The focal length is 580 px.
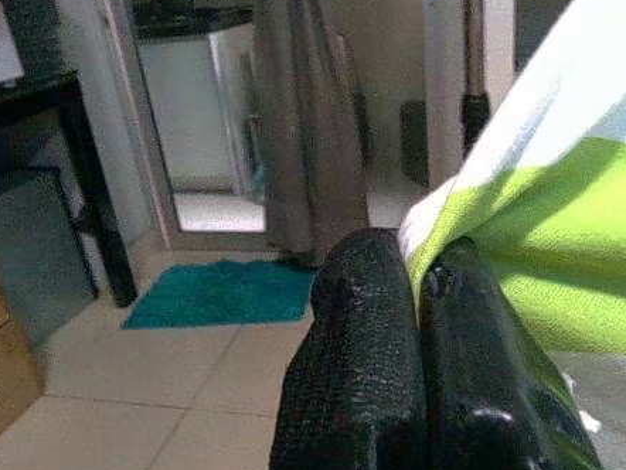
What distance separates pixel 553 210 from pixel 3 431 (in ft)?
4.406

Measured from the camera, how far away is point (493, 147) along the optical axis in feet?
0.258

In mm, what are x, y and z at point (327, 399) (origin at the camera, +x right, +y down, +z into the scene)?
(2, 17, 61)

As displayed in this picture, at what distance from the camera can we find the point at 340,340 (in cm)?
6.7

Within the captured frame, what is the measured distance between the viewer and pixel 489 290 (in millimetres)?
72

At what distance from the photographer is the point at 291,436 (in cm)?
6.1

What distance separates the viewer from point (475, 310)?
0.069m

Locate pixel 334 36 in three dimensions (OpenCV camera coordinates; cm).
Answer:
(4.9, -43.4, 124.0)

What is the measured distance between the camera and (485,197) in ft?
0.264

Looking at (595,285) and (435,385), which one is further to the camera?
(595,285)

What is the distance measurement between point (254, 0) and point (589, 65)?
1.285 metres

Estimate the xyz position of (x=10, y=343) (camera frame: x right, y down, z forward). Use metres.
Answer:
(-0.597, 0.214, 1.194)

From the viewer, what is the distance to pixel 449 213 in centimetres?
7.9

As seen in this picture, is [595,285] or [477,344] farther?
[595,285]

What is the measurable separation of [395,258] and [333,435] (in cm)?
2.7

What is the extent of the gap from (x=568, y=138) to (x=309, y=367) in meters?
0.051

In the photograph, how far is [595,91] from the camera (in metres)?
0.082

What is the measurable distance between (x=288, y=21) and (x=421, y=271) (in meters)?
1.252

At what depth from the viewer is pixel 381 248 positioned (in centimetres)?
7.9

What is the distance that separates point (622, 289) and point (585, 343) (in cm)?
1.1
